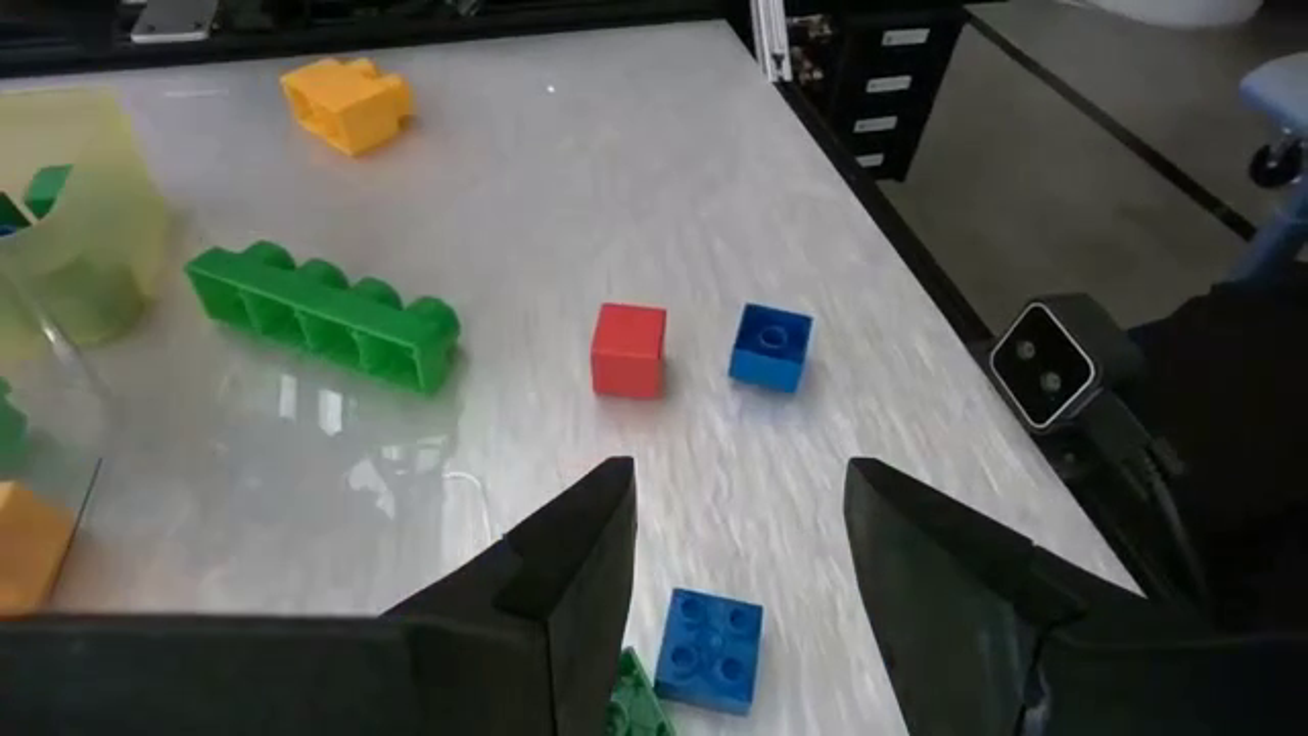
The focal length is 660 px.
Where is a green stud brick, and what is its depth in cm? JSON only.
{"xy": [348, 324], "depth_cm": 28.2}
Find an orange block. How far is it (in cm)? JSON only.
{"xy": [352, 101], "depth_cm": 40.2}
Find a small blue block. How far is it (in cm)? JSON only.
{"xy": [706, 673], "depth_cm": 21.3}
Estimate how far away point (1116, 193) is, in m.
1.82
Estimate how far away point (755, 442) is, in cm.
29.1
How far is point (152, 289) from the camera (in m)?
0.34
